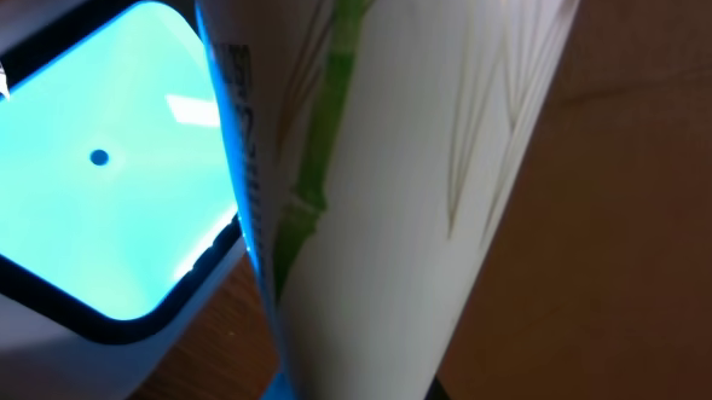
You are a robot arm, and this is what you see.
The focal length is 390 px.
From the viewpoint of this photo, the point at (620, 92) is 174 mm away.
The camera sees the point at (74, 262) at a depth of 95 mm.
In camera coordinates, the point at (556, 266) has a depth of 270 mm.
